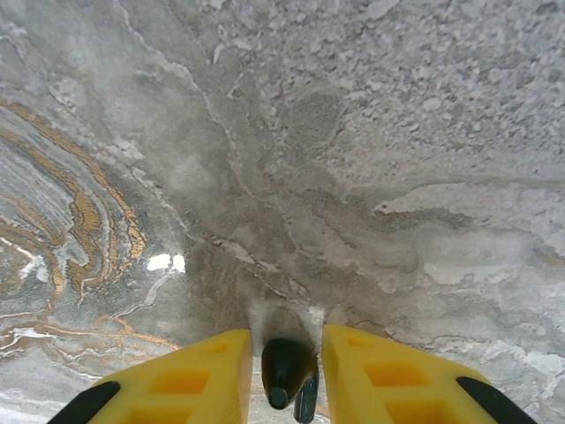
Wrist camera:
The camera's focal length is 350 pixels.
From this vantage point, how far off is the surface at (516,204)?
The depth is 76 millimeters.
I want to know how far the surface at (406,135) is from the camera.
Close to 71 millimeters.
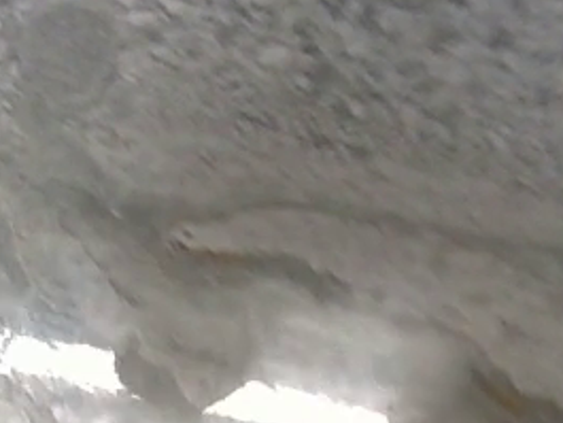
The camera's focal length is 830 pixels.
From this vantage point, how far off is the surface at (455,300)?
The depth is 99 millimeters.
I want to know how far the surface at (266,32) is from the camera.
Close to 92 millimeters.
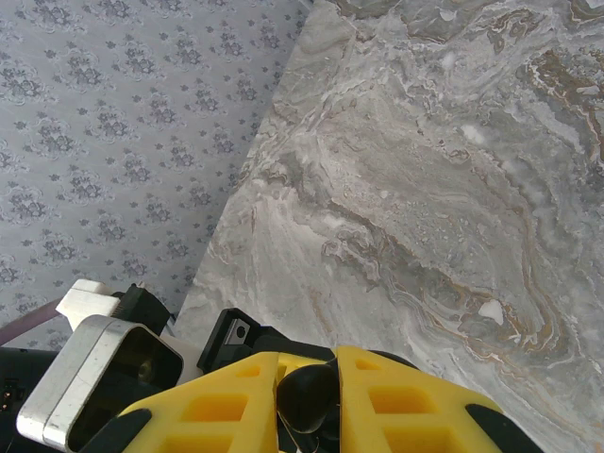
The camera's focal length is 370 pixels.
From this vantage point, how far off is the surface at (260,32)?
The depth is 725 millimeters.
I want to know how far the surface at (218,275) is from the camera.
Close to 659 millimeters.
